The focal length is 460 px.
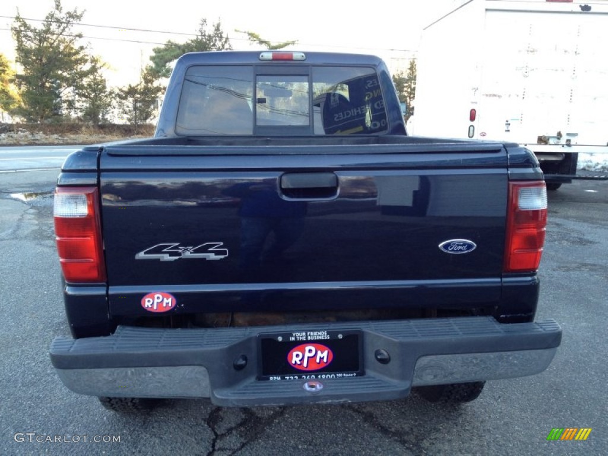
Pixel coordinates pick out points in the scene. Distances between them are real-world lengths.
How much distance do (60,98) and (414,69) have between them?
30.6 m

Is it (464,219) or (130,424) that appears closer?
(464,219)

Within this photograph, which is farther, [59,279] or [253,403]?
[59,279]

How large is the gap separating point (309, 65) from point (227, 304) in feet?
7.81

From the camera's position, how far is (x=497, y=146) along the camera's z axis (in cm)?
202

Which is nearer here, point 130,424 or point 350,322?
point 350,322

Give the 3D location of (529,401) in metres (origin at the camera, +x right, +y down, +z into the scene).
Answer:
(1.37, 1.06, 2.82)

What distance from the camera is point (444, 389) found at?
2633 mm

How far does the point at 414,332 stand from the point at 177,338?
3.37ft

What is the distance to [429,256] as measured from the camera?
2.04m

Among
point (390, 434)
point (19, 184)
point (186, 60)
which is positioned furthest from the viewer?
point (19, 184)

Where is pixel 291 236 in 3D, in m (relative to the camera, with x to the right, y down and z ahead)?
(-0.05, 0.04, 1.98)

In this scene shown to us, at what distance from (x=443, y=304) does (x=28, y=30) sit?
39118 millimetres

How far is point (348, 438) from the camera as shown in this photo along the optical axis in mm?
2469

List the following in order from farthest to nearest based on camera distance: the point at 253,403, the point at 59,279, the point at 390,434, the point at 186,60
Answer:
the point at 59,279 > the point at 186,60 > the point at 390,434 > the point at 253,403

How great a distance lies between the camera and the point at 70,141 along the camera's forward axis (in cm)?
3047

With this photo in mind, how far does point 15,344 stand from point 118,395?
2.13 meters

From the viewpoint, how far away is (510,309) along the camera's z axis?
2145 mm

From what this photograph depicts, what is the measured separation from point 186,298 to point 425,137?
218cm

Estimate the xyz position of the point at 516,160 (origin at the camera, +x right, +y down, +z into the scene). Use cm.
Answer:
(92, -29, 200)

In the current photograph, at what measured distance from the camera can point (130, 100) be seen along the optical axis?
38.2 metres

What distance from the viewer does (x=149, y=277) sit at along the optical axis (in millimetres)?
1967

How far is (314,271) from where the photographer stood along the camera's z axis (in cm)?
203
